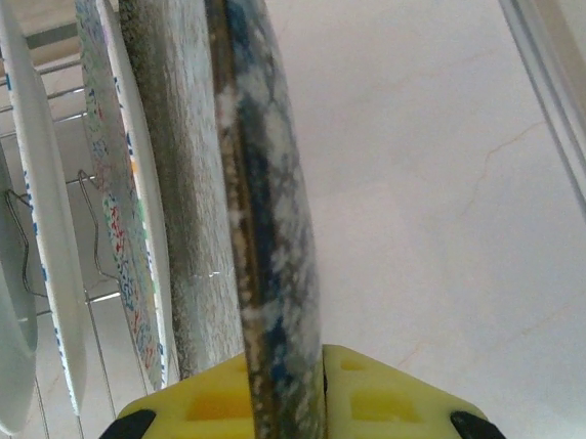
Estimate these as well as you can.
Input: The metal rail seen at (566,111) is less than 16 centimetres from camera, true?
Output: no
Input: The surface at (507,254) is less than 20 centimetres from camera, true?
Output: no
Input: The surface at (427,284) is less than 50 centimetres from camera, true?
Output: yes
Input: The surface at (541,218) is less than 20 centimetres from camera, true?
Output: no
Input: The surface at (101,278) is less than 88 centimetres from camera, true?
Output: yes
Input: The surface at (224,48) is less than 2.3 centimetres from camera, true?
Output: no
